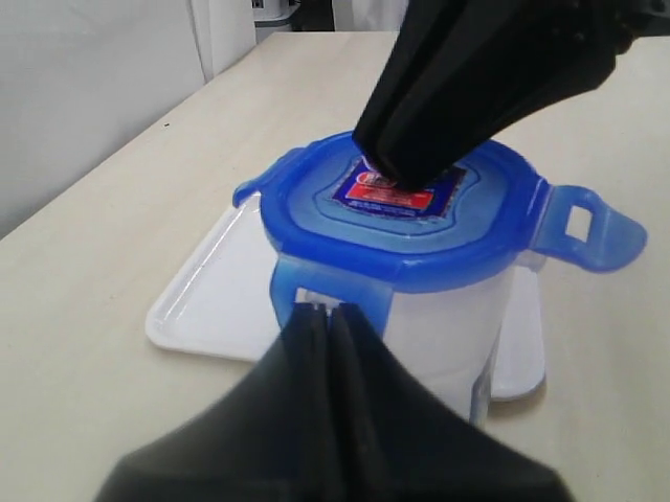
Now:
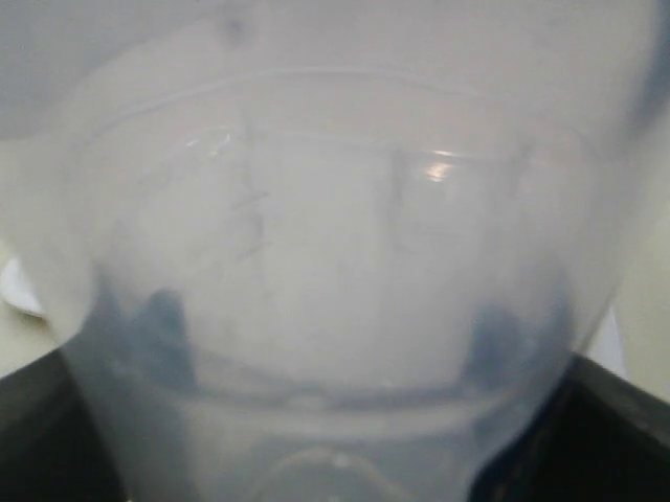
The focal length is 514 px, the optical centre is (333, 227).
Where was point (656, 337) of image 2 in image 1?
[560, 333]
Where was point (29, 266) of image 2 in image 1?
[159, 321]
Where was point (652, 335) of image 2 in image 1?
[557, 332]
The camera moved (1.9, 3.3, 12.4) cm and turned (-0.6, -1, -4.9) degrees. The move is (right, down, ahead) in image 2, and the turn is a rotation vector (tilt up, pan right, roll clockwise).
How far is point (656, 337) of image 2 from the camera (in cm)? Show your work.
Same point in image 1: (560, 333)
Lens distortion: small
With the camera's turn undone = (560, 333) rotated by (0.6, 1, 4.9) degrees = (561, 348)
Parallax in x = 561 - 656 = -95 px
Pixels from centre = 561 - 333 = 228 px
Depth = (focal length * move right - pixels from centre * move ahead) / parallax = (514 * 1.9 - 228 * 12.4) / (-95) = (976.6 - 2827.2) / (-95) = -1850.6 / (-95) = 19.5 cm
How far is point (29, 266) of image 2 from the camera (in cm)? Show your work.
Same point in image 1: (159, 321)
Lens distortion: small
With the camera's turn undone = (159, 321) rotated by (0.6, 1, 4.9) degrees = (162, 300)
Parallax in x = 162 - 29 = 133 px
Pixels from centre = 162 - 333 = -171 px
Depth = (focal length * move right - pixels from centre * move ahead) / parallax = (514 * 1.9 - (-171) * 12.4) / 133 = (976.6 - (-2120.4)) / 133 = 3097 / 133 = 23.3 cm
